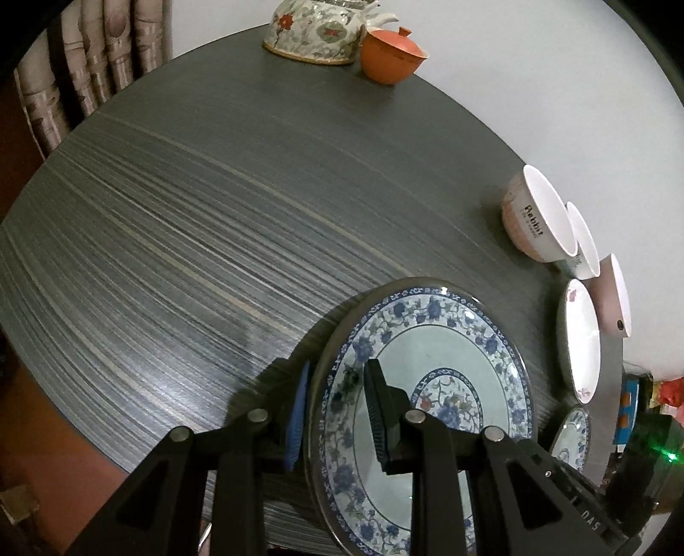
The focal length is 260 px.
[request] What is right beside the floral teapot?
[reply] A small orange lidded pot
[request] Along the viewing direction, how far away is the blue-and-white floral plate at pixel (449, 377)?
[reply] Depth: 155 mm.
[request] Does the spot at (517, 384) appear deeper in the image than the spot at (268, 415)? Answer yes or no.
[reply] Yes
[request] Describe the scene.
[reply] A dark, streaked table with a curved edge holds a large blue-and-white floral plate near a black gripper. A floral teapot and a small orange lidded pot sit at the far edge, with several cups and smaller dishes along the right side. Bamboo-like poles stand at the upper left, and a pale wall is behind the table.
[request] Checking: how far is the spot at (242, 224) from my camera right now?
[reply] It's about 154 mm away.
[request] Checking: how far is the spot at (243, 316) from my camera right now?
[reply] Looks like 140 mm.
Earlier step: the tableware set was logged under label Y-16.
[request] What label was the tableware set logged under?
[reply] Y-16
